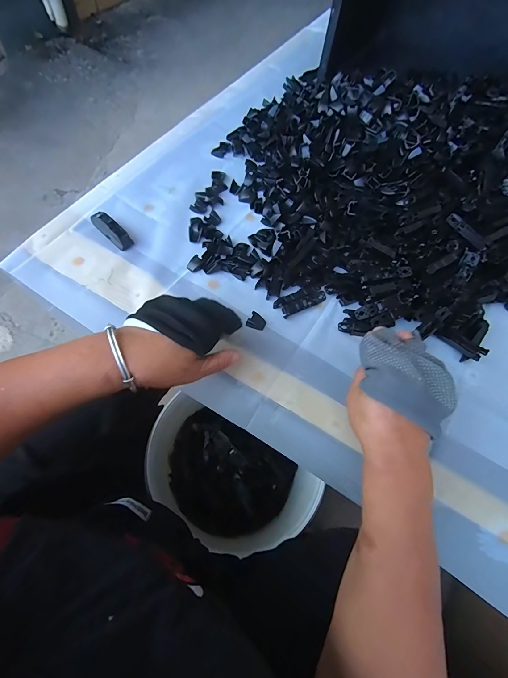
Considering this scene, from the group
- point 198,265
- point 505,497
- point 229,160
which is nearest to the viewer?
point 505,497

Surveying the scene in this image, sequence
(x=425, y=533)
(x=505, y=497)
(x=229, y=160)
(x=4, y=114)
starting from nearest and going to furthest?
(x=425, y=533) < (x=505, y=497) < (x=229, y=160) < (x=4, y=114)

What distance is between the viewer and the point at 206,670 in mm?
189

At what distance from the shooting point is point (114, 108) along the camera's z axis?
129.7 cm

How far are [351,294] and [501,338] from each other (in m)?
0.198

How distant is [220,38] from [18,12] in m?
0.815

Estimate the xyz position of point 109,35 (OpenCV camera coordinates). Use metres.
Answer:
(-0.639, -1.344, 1.437)

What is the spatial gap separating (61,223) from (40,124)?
1.091m

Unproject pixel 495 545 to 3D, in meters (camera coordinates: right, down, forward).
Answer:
(0.237, 0.203, 0.319)

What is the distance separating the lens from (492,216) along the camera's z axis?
0.444m

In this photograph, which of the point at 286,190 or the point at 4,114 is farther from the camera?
the point at 4,114

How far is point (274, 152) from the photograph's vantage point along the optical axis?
0.544m

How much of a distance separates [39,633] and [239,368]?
10.19 inches

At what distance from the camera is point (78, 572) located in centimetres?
21.5

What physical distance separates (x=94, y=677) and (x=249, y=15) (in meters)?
2.367

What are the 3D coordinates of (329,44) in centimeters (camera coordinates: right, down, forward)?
(13.5, -52.8, 58.3)

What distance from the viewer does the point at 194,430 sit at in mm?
665

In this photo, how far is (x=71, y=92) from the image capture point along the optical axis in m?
1.287

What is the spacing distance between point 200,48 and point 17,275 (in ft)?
5.340

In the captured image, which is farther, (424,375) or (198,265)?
(198,265)

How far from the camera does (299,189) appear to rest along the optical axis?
19.51 inches

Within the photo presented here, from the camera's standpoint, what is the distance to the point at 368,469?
28.9 centimetres

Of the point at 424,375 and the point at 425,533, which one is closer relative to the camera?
the point at 425,533
